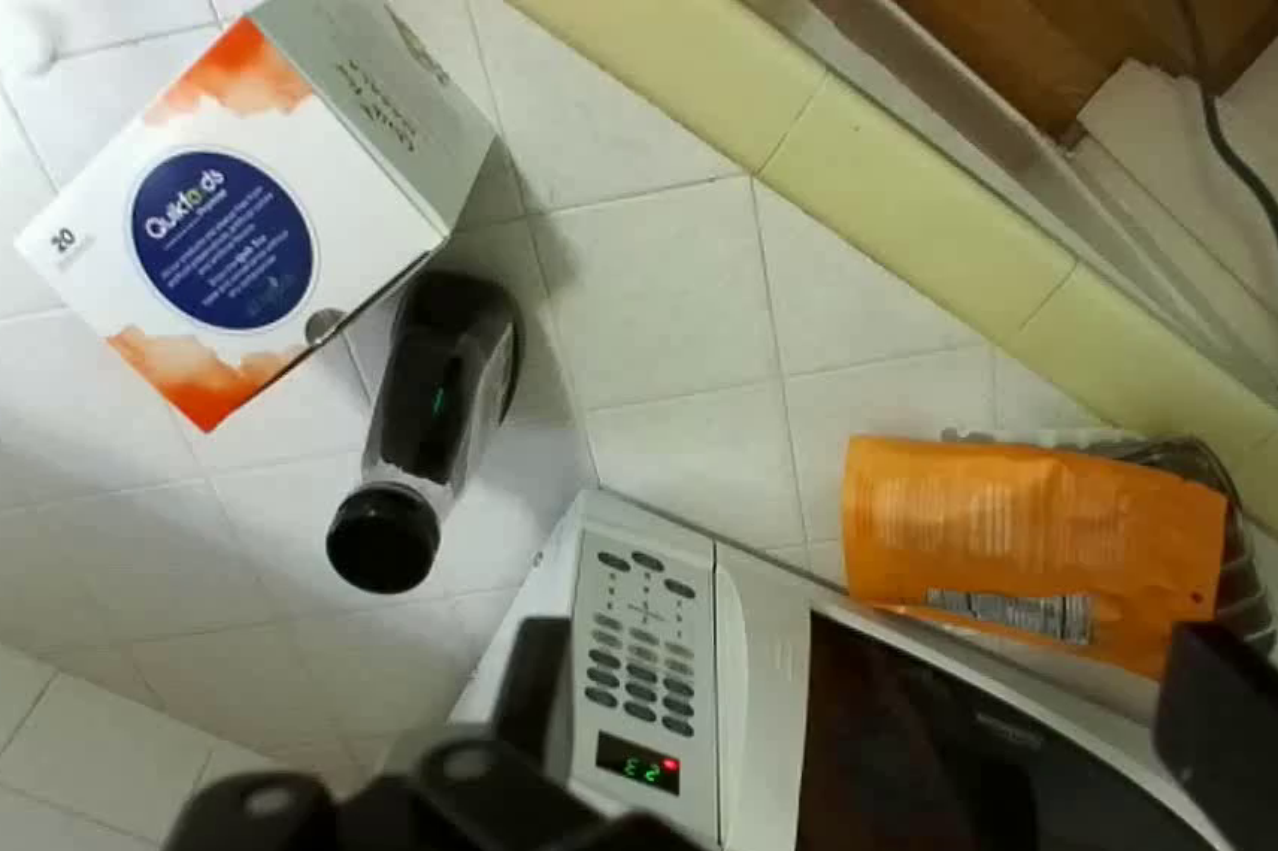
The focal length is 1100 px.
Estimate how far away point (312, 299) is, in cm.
40.9
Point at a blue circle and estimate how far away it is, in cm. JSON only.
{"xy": [218, 229], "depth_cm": 39.3}
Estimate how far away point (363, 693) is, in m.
0.714
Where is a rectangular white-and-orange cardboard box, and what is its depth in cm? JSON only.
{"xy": [270, 196], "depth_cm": 38.8}
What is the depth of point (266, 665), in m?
0.700
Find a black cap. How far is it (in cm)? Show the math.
Position in the image: (384, 532)
Edges: (334, 517), (432, 561)
Span in the image = sqrt((432 - 334)^2 + (561 - 517)^2) = 107 px
Real span ≈ 3.9 cm
Depth = focal length * real span / span in the image = 1100 * 3.9 / 107 = 40.1 cm
